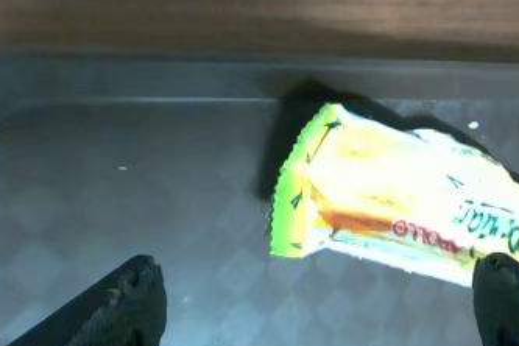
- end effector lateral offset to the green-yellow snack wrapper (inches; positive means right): 1.1
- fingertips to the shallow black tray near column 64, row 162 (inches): 3.9
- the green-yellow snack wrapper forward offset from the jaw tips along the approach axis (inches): 3.0
